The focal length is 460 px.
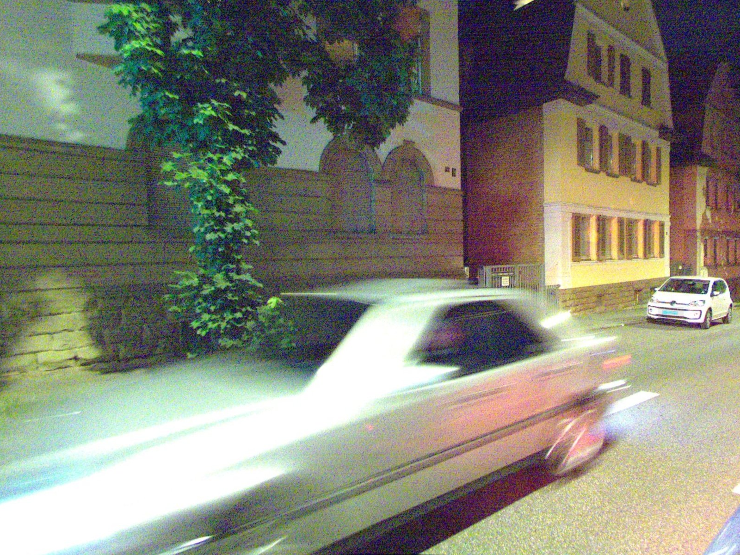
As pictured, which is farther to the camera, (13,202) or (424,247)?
(424,247)

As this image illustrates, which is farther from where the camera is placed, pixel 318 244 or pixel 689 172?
pixel 689 172

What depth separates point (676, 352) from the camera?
28.3 ft

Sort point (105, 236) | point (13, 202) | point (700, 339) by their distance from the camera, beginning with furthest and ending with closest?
point (700, 339)
point (105, 236)
point (13, 202)

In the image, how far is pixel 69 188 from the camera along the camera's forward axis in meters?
6.41

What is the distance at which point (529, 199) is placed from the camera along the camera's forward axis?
50.0 ft

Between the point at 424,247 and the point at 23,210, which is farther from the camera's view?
the point at 424,247

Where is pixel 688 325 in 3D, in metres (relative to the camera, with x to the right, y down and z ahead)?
(9.29, 1.35, 12.97)

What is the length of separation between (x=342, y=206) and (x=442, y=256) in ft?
9.64

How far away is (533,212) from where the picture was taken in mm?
15158

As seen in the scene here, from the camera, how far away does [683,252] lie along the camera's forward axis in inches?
903

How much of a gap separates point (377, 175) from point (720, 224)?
78.8 feet

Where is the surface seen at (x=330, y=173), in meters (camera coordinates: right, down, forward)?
(-0.76, -1.93, 8.91)

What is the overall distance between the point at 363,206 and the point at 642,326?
8686mm

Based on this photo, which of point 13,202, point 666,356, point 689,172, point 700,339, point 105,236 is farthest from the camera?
point 689,172

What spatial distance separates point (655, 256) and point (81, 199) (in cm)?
2025

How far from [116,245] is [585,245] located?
14713 millimetres

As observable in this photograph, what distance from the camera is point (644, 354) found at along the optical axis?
8491 millimetres

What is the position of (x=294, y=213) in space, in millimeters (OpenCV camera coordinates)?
(-1372, -1139, 8510)

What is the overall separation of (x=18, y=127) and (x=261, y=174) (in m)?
3.30

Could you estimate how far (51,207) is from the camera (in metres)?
6.30

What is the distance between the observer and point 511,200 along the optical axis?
51.8ft

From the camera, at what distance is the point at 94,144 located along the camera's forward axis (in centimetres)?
663
